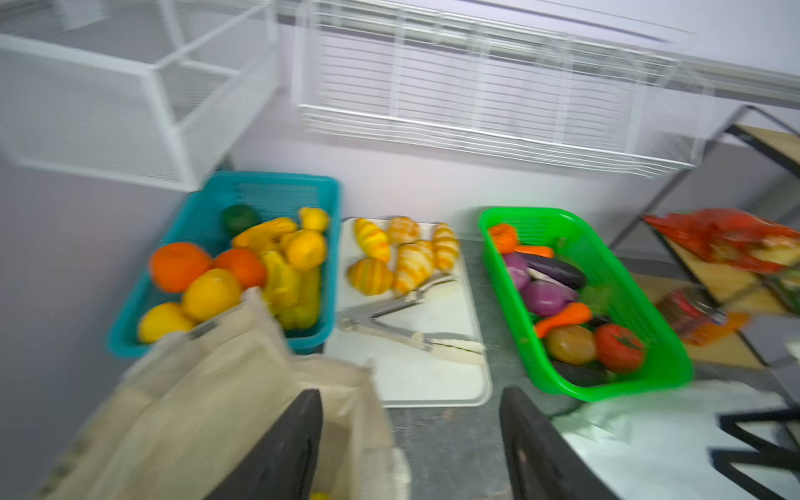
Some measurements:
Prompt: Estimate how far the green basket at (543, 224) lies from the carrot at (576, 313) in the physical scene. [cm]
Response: 21.2 cm

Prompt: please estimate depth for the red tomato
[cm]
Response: 47.1 cm

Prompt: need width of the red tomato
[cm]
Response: 7.4 cm

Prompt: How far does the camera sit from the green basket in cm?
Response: 65.4 cm

